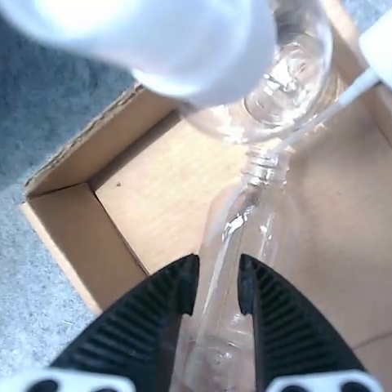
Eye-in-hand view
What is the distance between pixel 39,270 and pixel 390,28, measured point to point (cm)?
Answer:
approx 22.5 cm
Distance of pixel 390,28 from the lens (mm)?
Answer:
Maybe 97 mm.
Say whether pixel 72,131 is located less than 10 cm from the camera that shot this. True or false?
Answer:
False.
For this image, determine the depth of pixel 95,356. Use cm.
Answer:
It's 8.4 cm away.
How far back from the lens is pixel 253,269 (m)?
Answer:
Roughly 0.117 m from the viewpoint.
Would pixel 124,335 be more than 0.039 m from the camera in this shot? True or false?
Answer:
True.
